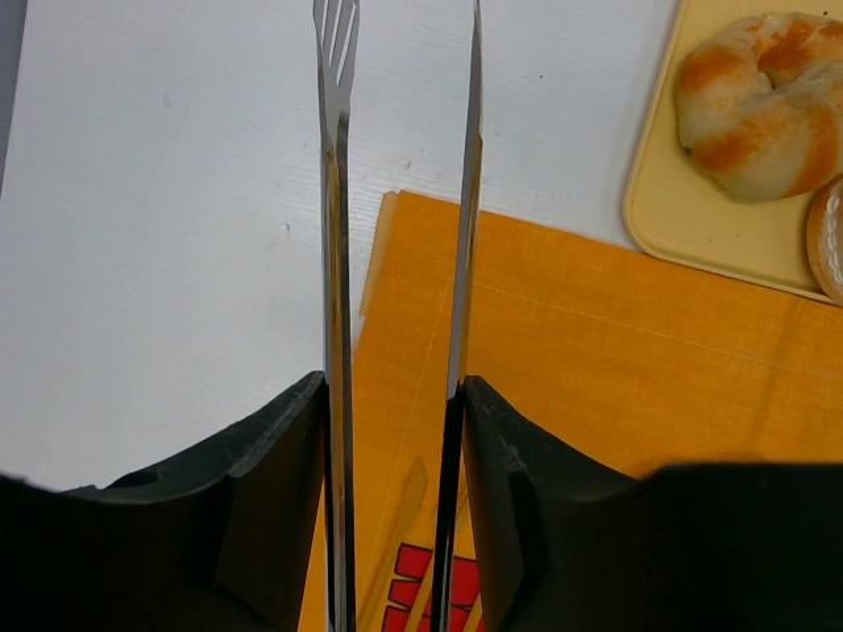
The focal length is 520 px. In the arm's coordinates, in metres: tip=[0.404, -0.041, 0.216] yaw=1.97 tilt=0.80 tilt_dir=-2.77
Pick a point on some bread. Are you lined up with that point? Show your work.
Bread: at (758, 107)
Spot straight below the gripper: (402, 325)
Error right in the image ≈ 0.198 m
Error up in the image ≈ 0.127 m
Image right, in the arm's axes = (cos(yaw), sin(yaw)) = (cos(1.97), sin(1.97)) = (-0.389, 0.921)
Image up, in the arm's axes = (-sin(yaw), cos(yaw)) = (-0.921, -0.389)
Move = error right × image right + error up × image up = 0.198 × (-0.389, 0.921) + 0.127 × (-0.921, -0.389) = (-0.194, 0.133) m
Target = tip + move = (0.404, -0.041) + (-0.194, 0.133) = (0.210, 0.092) m
Length of the move = √((-0.194)² + 0.133²) = 0.235 m
Lined up (within 0.02 m)? 0.235 ≥ 0.02, so no
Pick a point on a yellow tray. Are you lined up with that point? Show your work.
Yellow tray: at (659, 224)
Spot straight below the gripper: (402, 325)
Error right in the image ≈ 0.166 m
Error up in the image ≈ 0.067 m
Image right, in the arm's axes = (cos(yaw), sin(yaw)) = (cos(1.97), sin(1.97)) = (-0.389, 0.921)
Image up, in the arm's axes = (-sin(yaw), cos(yaw)) = (-0.921, -0.389)
Move = error right × image right + error up × image up = 0.166 × (-0.389, 0.921) + 0.067 × (-0.921, -0.389) = (-0.126, 0.127) m
Target = tip + move = (0.404, -0.041) + (-0.126, 0.127) = (0.278, 0.086) m
Length of the move = √((-0.126)² + 0.127²) = 0.179 m
Lined up (within 0.02 m)? 0.179 ≥ 0.02, so no
